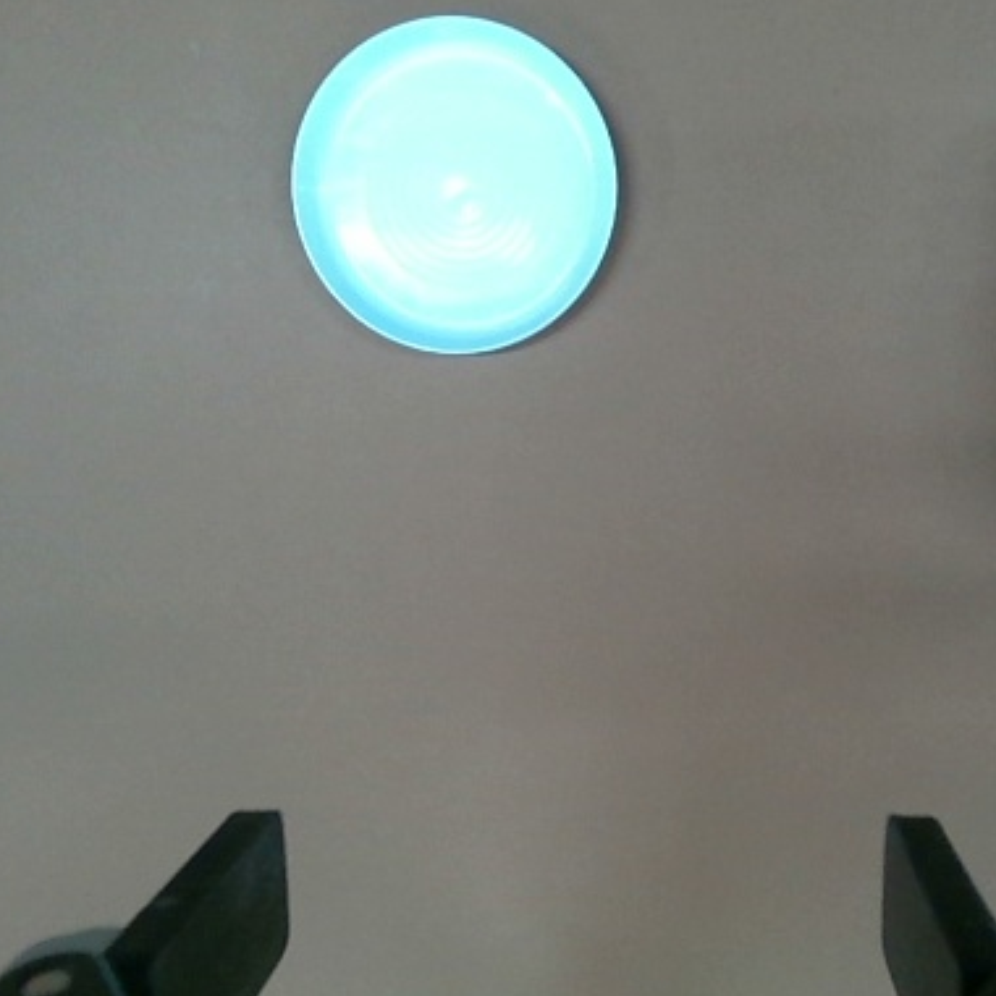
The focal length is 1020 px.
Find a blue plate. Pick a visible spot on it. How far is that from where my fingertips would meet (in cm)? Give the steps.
Where the fingertips would meet: pixel (584, 872), depth ≈ 16.4 cm
Blue plate: pixel (457, 161), depth ≈ 58.1 cm
Forward = object depth - fingertip depth = 58.1 - 16.4 = 41.7 cm
Right of the fingertips ≈ -9.9 cm
Down from the fingertips ≈ -25.0 cm
Straight-line distance = √(forward² + right² + down²) = √(41.7² + (-9.9)² + (-25.0)²) = 49.6 cm
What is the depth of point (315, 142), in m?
0.574
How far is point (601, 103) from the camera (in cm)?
57.8
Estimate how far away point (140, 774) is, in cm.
65.3
